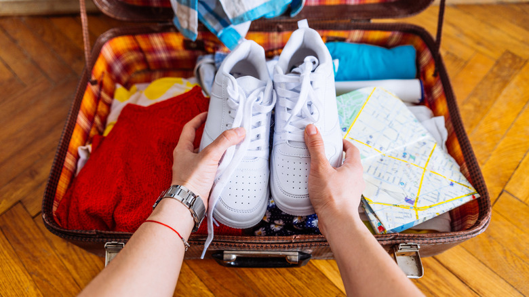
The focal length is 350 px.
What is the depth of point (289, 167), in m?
0.481
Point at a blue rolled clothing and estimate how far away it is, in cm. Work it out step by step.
Pixel: (372, 62)
Edges: (332, 59), (416, 64)
Span in pixels = sqrt((416 - 332)^2 + (64 - 59)^2) = 84 px
Real span: about 15.9 cm
Depth = focal length * real span / span in pixels = 350 * 15.9 / 84 = 66.2 cm
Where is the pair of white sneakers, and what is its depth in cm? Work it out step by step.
Pixel: (255, 111)
Edges: (241, 227), (304, 20)
Span in pixels = sqrt((304 - 241)^2 + (227 - 20)^2) = 216 px
Real span: about 30.3 cm
Depth = focal length * real span / span in pixels = 350 * 30.3 / 216 = 49.1 cm
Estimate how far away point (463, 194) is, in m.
0.528
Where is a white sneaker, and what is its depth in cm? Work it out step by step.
Pixel: (253, 152)
Edges: (237, 226), (245, 41)
Span in pixels = sqrt((245 - 237)^2 + (226 - 41)^2) = 185 px
Real span: about 25.7 cm
Depth = focal length * real span / span in pixels = 350 * 25.7 / 185 = 48.6 cm
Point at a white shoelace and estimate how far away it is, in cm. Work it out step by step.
Pixel: (249, 146)
Edges: (201, 257), (258, 87)
Span in pixels = sqrt((258 - 201)^2 + (257 - 87)^2) = 179 px
Real span: about 24.4 cm
Depth = focal length * real span / span in pixels = 350 * 24.4 / 179 = 47.7 cm
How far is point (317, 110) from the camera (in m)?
0.493
